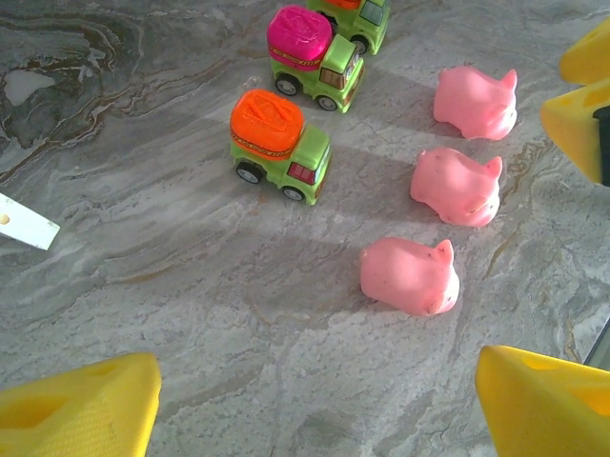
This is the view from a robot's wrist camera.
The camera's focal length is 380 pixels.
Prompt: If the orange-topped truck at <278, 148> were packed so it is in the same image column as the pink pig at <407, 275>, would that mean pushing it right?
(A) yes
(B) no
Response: (A) yes

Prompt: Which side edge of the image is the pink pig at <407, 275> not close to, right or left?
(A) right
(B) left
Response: (B) left

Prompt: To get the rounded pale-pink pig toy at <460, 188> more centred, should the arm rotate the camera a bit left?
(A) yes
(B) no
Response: (B) no

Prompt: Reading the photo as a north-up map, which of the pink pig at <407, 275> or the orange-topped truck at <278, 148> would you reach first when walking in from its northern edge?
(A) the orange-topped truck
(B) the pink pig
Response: (A) the orange-topped truck

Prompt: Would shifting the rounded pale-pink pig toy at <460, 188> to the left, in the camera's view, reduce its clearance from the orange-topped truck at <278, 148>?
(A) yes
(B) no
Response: (A) yes

